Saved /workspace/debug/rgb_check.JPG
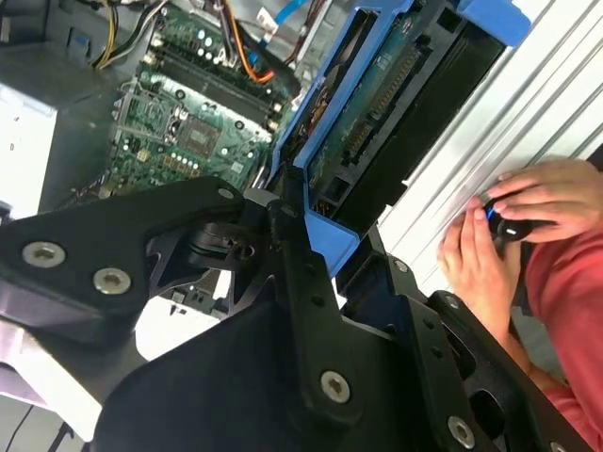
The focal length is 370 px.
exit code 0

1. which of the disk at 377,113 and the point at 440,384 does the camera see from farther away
the disk at 377,113
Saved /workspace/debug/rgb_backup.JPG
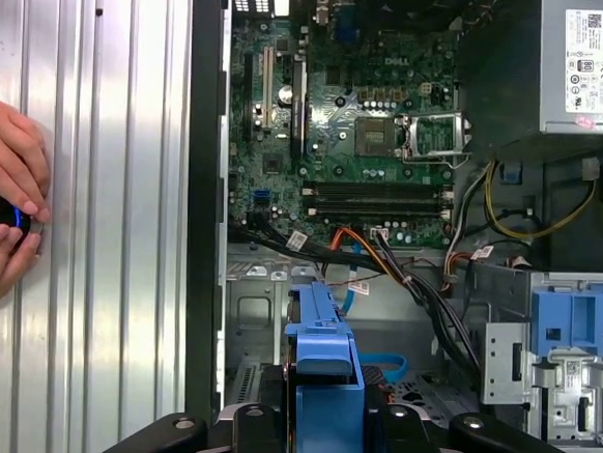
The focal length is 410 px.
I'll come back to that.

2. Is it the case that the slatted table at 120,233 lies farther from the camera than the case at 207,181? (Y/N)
Y
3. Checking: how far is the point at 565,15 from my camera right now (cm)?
31.3 cm
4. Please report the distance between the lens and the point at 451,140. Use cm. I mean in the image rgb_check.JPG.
47.3 cm
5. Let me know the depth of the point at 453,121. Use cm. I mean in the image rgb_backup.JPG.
44.8 cm
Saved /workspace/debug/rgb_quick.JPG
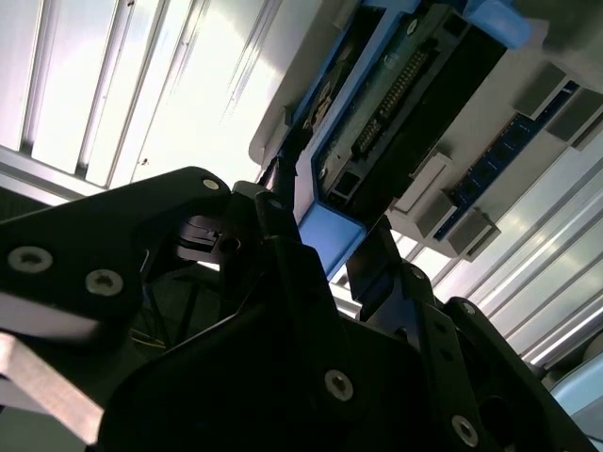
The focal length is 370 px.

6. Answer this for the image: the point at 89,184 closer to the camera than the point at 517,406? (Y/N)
N
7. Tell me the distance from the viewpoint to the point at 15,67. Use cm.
24.6 cm
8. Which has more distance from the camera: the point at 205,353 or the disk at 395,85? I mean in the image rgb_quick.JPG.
the disk at 395,85
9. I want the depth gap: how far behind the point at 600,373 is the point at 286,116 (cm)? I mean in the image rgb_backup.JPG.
13.6 cm
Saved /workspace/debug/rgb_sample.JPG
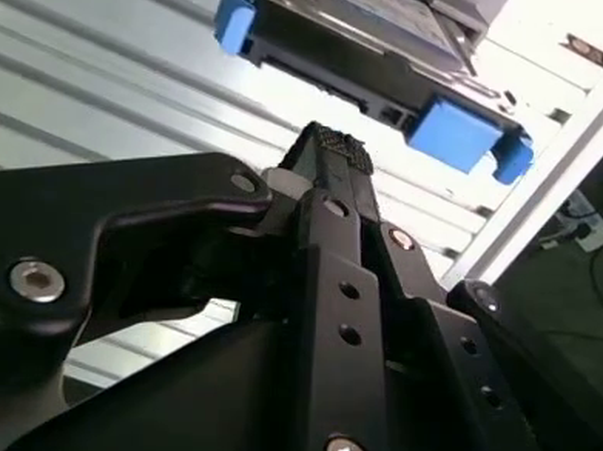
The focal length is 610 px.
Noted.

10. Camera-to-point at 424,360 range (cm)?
10.0 cm
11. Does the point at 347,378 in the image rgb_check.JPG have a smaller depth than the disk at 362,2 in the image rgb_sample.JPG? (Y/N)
Y
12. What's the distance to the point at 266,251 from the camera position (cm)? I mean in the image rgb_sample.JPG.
11.6 cm
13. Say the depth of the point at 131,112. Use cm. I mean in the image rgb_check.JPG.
44.5 cm
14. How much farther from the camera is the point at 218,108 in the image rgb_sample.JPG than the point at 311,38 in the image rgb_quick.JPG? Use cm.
13.8 cm
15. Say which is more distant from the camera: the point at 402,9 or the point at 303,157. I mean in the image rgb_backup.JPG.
the point at 303,157
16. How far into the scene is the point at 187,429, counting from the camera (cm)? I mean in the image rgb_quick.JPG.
5.6 cm
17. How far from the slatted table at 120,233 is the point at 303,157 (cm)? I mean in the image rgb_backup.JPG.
22.1 cm
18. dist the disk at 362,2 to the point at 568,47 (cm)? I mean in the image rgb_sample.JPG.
17.6 cm
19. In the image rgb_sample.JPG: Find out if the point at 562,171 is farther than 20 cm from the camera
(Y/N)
Y
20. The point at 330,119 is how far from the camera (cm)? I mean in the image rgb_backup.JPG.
44.7 cm
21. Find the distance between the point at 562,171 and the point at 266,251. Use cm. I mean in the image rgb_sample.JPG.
33.5 cm
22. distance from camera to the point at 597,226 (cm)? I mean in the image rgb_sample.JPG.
136.9 cm
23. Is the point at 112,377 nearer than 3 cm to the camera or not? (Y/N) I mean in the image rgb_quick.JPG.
N
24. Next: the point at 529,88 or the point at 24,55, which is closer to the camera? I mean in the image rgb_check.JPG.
the point at 24,55
